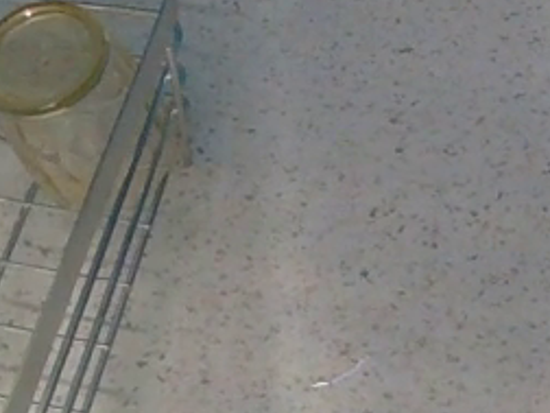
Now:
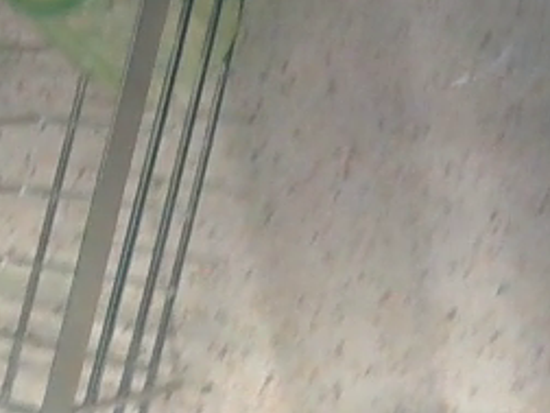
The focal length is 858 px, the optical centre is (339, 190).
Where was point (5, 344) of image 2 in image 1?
out of view
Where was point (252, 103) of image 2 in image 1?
[127, 388]
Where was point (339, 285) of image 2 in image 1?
out of view
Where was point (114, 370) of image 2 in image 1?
out of view
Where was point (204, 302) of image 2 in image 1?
out of view
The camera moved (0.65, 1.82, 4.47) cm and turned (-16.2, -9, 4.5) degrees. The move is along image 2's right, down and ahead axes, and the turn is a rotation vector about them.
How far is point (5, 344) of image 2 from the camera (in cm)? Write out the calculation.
Match in image 1: out of view, so can't triangulate
Depth by eye ≈ 37.6 cm
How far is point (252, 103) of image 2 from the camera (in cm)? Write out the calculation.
Match in image 1: (127, 388)
Lens distortion: small
Without the rotation = (127, 388) rotated by (16.2, 9, -4.5) degrees = (276, 150)
Parallax in y = 150 - 103 = 47 px
Pixels from centre = 150 - 190 = -40 px
Depth = (focal length × move down - pixels from centre × move ahead) / parallax = (858 × 1.82 - (-40) × 4.47) / 47 = (1561.56 - (-178.8)) / 47 = 1740.36 / 47 = 37.0 cm
